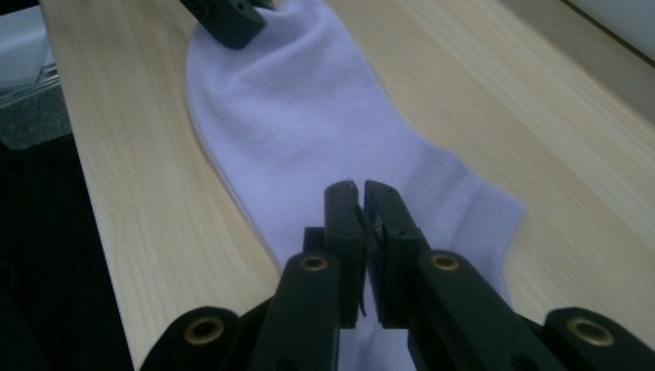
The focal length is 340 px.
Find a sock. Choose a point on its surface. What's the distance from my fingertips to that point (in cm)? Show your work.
Where the fingertips would meet: pixel (353, 205), depth ≈ 11.2 cm
Sock: pixel (302, 127), depth ≈ 16.1 cm
Forward = object depth - fingertip depth = 16.1 - 11.2 = 4.9 cm
Right of the fingertips ≈ -2.1 cm
Down from the fingertips ≈ -3.4 cm
Straight-line distance = sqrt(forward^2 + right^2 + down^2) = sqrt(4.9^2 + (-2.1)^2 + (-3.4)^2) = 6.3 cm
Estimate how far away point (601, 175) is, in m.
0.14
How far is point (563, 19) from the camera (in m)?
0.19
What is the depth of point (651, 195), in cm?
14.1
